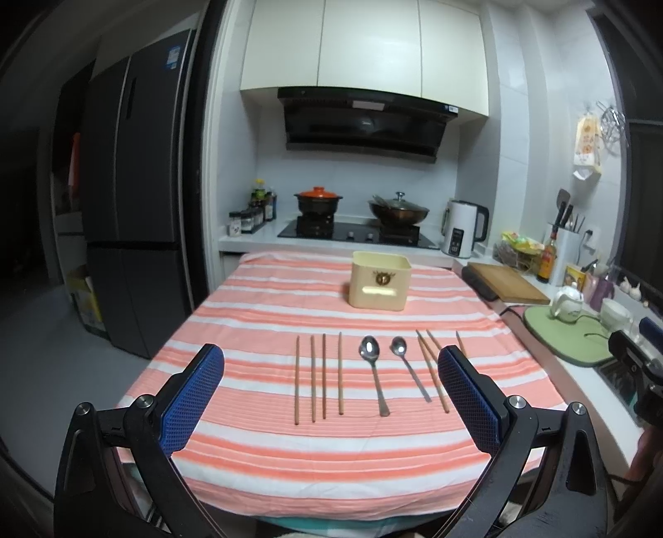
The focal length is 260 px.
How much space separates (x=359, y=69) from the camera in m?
0.916

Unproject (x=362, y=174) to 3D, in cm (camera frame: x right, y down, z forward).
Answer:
(20.3, -61.0, 147.0)

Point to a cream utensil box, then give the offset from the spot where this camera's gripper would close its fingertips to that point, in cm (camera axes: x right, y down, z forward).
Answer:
(380, 280), offset (13.6, -1.7, 53.5)

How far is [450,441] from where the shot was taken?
29.8 cm

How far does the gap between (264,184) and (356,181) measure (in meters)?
0.573

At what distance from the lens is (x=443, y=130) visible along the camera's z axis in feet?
3.809

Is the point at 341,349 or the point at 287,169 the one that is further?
the point at 287,169

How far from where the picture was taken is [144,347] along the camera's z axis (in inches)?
49.45

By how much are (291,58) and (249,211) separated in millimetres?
815

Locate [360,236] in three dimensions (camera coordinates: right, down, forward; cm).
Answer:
(15.0, -18.1, 122.1)

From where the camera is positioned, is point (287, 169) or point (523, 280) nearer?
point (523, 280)

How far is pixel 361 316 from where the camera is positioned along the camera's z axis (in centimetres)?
66.1

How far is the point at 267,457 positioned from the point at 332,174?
148.1cm

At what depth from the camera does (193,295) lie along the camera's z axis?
1.079 m

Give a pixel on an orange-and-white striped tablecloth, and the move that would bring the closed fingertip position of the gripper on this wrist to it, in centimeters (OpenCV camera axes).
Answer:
[265, 451], offset (-8.8, 21.3, 15.6)

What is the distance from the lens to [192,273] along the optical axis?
3.389ft

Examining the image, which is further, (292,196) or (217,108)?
(292,196)

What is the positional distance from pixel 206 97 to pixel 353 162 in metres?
0.940

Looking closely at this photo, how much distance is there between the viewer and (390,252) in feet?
3.370
